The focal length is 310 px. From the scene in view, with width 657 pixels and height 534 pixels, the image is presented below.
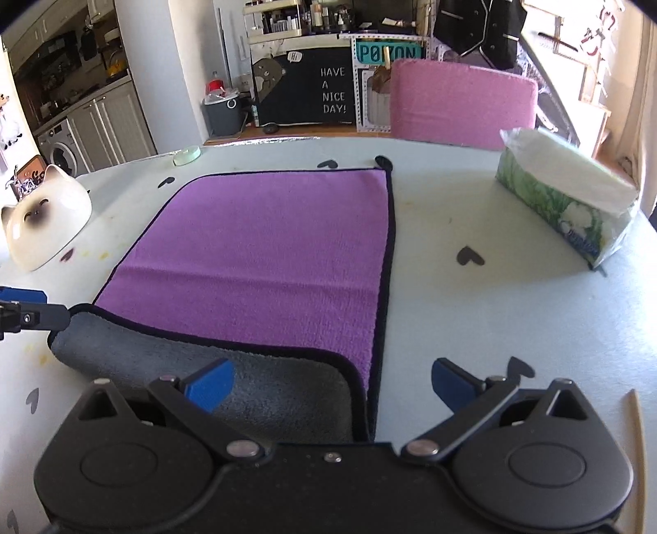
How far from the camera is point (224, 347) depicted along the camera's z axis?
206 millimetres

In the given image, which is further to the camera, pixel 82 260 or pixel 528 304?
pixel 82 260

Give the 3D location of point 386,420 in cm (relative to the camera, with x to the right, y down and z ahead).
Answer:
(3.1, 8.4, 17.5)

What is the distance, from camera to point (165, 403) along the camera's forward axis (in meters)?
0.070

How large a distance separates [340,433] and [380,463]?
4.23 inches

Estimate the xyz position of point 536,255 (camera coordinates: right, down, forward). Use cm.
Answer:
(19.8, -2.8, 25.4)

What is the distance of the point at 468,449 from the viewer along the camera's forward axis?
5.4cm

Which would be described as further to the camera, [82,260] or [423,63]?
[423,63]

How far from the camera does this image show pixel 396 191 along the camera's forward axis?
13.03 inches

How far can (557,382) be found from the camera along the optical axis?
7.3cm

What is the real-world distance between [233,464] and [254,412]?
122mm

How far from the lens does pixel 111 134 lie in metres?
1.687

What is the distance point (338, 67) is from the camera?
1.366m

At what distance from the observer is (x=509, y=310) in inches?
8.59

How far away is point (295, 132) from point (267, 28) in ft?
2.269

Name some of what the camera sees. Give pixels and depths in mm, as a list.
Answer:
- grey underside (255, 386): 177 mm
- green-printed tissue pack (575, 205): 227 mm

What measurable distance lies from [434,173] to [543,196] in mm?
142

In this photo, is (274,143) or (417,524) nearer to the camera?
(417,524)
